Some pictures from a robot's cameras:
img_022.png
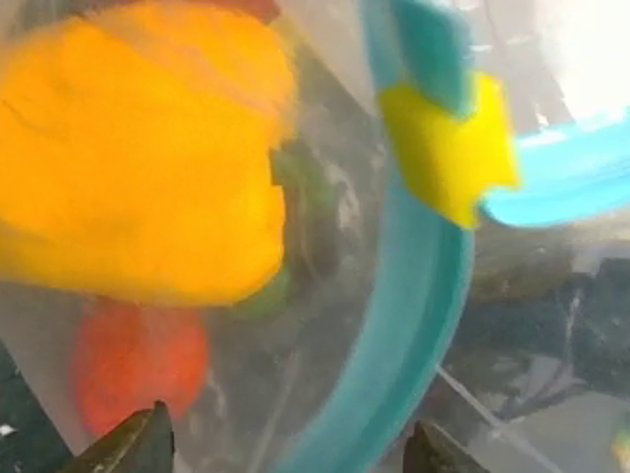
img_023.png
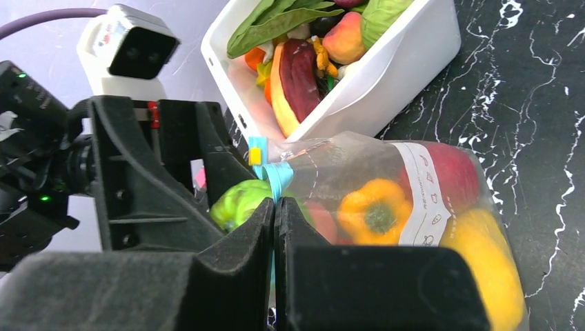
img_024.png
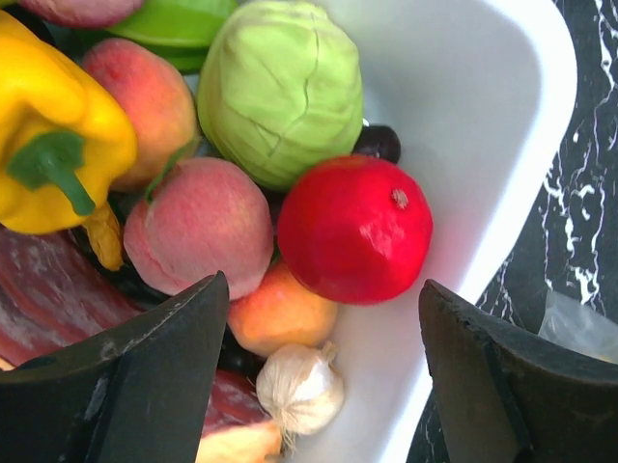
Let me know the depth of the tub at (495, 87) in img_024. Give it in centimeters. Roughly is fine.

19cm

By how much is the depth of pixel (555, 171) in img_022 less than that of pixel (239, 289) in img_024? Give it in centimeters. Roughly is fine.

9cm

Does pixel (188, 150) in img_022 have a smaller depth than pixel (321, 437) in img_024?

Yes

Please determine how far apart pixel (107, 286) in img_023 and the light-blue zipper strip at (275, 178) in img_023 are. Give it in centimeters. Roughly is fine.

12cm

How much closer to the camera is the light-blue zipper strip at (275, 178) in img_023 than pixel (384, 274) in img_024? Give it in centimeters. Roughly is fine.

3cm

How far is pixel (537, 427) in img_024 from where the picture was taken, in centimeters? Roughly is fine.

6cm

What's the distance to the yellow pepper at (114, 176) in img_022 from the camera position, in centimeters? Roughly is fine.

18cm

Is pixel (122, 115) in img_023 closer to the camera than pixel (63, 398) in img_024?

No

